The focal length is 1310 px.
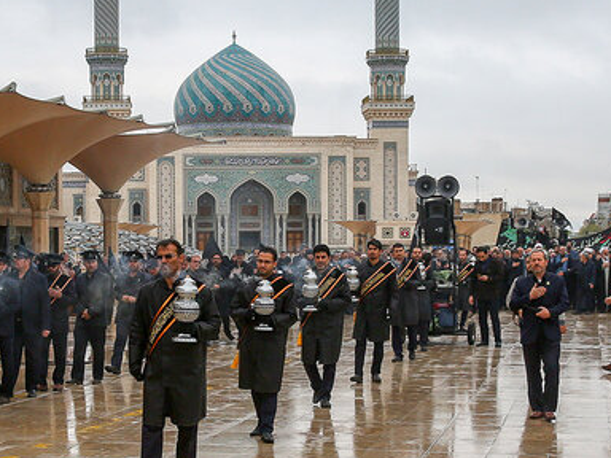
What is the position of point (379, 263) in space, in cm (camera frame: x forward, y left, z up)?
(1682, -92, -44)

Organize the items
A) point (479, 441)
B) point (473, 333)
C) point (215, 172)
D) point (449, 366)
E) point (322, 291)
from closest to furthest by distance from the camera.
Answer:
point (479, 441) < point (322, 291) < point (449, 366) < point (473, 333) < point (215, 172)

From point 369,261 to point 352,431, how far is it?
534 centimetres

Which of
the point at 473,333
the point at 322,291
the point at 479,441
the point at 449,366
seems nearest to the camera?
the point at 479,441

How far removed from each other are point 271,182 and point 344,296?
187 feet

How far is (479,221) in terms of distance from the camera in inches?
2336

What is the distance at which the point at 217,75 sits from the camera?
7140 cm

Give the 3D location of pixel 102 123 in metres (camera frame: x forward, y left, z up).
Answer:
(29.17, 4.53, 2.36)

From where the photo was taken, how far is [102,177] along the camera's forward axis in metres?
36.5

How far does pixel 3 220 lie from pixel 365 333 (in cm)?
1599

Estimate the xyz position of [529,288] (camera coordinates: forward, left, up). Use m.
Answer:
(12.64, -2.09, -0.57)

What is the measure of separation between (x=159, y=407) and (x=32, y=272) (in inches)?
242

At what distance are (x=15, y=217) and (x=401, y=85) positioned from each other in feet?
147

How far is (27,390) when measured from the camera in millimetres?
14727

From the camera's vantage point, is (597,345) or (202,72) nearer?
(597,345)

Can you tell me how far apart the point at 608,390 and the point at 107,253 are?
1773 cm

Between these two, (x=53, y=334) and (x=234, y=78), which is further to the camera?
(x=234, y=78)

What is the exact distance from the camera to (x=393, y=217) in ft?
234

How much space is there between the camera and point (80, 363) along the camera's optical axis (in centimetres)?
1611

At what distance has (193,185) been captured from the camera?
70.7 metres

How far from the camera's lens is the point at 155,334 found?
8.70 meters

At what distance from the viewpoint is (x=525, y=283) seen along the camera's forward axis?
12810 millimetres

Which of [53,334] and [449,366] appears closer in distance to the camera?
[53,334]
